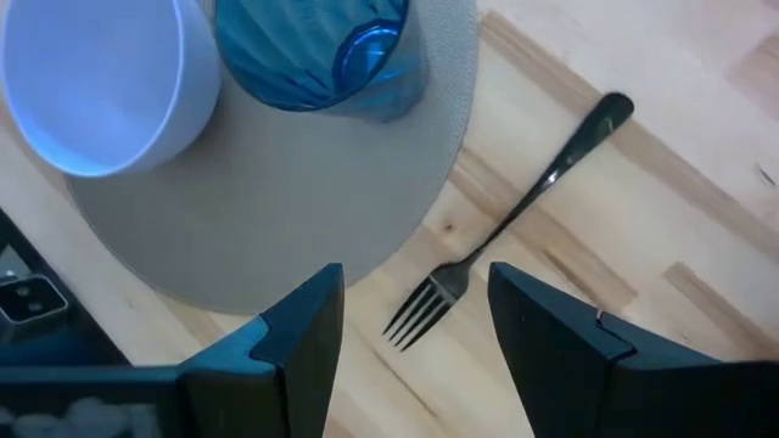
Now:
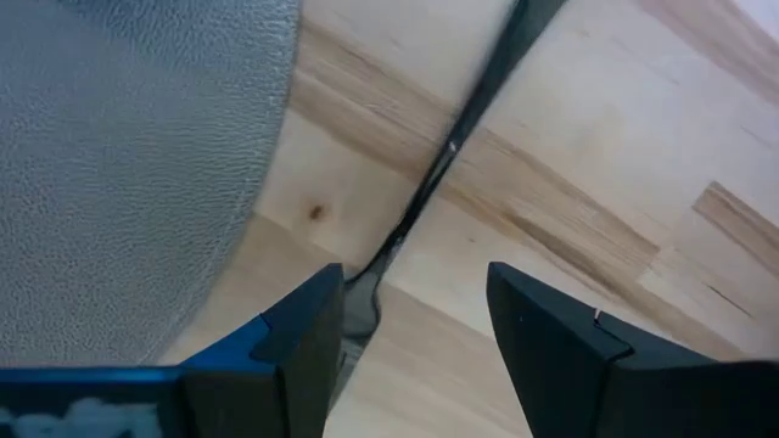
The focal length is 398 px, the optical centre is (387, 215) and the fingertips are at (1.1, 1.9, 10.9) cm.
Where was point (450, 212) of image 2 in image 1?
[512, 242]
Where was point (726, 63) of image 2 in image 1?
[688, 197]
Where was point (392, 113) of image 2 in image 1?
[492, 190]
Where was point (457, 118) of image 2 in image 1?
[523, 197]
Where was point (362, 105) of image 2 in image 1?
[479, 184]
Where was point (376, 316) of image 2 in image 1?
[465, 287]
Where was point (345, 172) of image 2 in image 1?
[465, 212]
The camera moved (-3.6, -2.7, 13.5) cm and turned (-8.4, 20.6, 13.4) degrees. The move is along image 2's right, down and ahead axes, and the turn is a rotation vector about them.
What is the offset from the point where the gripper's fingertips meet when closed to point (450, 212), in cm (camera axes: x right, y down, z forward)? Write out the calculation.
In image 1: (512, 242)
Lens distortion: small
Without the rotation = (512, 242) rotated by (8.4, -20.6, -13.4) degrees = (362, 171)
Parallax in x = 362 - 450 = -88 px
Pixels from centre = 362 - 387 = -25 px
Depth = (focal length * move right - pixels from centre * move ahead) / parallax = (398 * (-3.6) - (-25) * 13.5) / (-88) = (-1432.8 - (-337.5)) / (-88) = -1095.3 / (-88) = 12.4 cm
Right of the camera = (x - centre x) * depth / focal length = (450 - 387) * 12.4 / 398 = 2.0 cm
Down from the camera = (y - centre y) * depth / focal length = (212 - 215) * 12.4 / 398 = -0.1 cm
Offset = (right, down, depth) - fingertips = (2.0, -0.1, 12.4) - (1.1, 1.9, 10.9) = (0.9, -2.0, 1.5) cm
Between the fingers? no
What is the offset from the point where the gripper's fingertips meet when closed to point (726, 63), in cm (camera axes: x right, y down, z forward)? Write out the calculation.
In image 1: (688, 197)
Lens distortion: small
Without the rotation = (688, 197) rotated by (8.4, -20.6, -13.4) degrees = (494, 101)
Parallax in x = 494 - 726 = -232 px
Pixels from centre = 494 - 387 = 107 px
Depth = (focal length * move right - pixels from centre * move ahead) / parallax = (398 * (-3.6) - 107 * 13.5) / (-232) = (-1432.8 - 1444.5) / (-232) = -2877.3 / (-232) = 12.4 cm
Right of the camera ≈ 10.7 cm
Down from the camera ≈ -4.8 cm
Offset = (right, down, depth) - fingertips = (10.7, -4.8, 12.4) - (1.1, 1.9, 10.9) = (9.6, -6.7, 1.5) cm
Between the fingers? no
